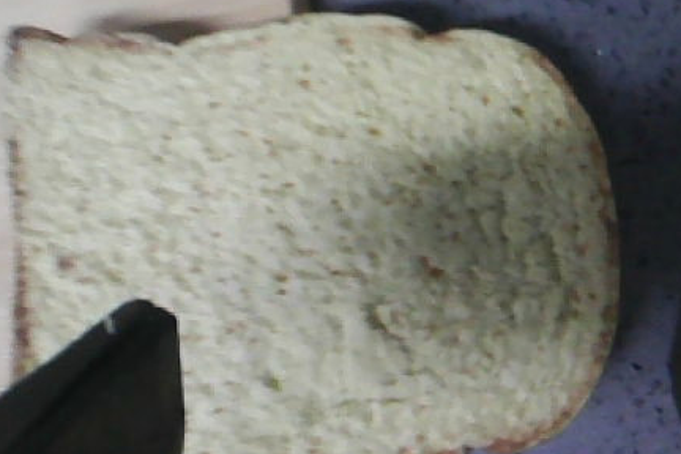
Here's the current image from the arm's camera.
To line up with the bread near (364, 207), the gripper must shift left.
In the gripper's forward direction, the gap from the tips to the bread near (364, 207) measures 70 mm.
